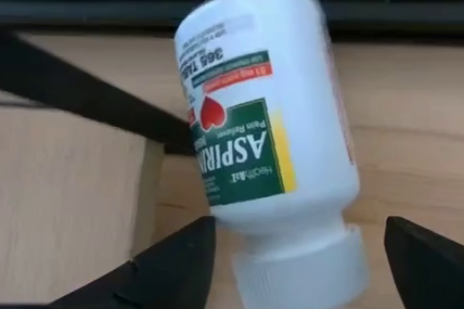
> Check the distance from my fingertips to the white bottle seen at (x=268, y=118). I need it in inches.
That's about 1.5 inches.
